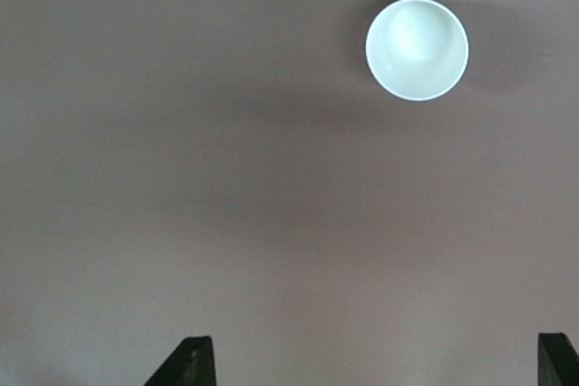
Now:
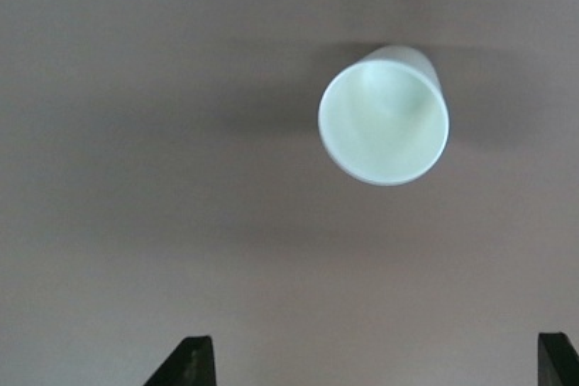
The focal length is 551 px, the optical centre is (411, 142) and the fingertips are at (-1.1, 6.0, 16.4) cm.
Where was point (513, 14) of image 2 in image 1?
out of view
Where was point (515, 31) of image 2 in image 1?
out of view
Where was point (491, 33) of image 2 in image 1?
out of view
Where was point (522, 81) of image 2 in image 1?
[522, 33]
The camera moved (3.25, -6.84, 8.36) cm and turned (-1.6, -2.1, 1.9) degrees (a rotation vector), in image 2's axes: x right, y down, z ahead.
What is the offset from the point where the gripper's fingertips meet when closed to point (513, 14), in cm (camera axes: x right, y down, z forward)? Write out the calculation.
In image 1: out of view, so can't triangulate
Estimated depth ≈ 36.6 cm
Right of the camera = (x − centre x) × depth / focal length = (513 − 411) × 36.6 / 551 = 6.8 cm
Down from the camera = (y − centre y) × depth / focal length = (14 − 142) × 36.6 / 551 = -8.5 cm
From the fingertips = (right, down, depth) − fingertips = (6.8, -8.5, 36.6) − (-1.1, 6.0, 16.4) = (7.9, -14.5, 20.2) cm
Between the fingers? no
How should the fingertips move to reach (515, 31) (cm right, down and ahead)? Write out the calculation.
In image 1: out of view, so can't triangulate
Estimated depth ≈ 37.0 cm
Right of the camera = (x − centre x) × depth / focal length = (515 − 411) × 37.0 / 551 = 7.0 cm
Down from the camera = (y − centre y) × depth / focal length = (31 − 142) × 37.0 / 551 = -7.5 cm
From the fingertips = (right, down, depth) − fingertips = (7.0, -7.5, 37.0) − (-1.1, 6.0, 16.4) = (8.1, -13.5, 20.6) cm
Between the fingers? no
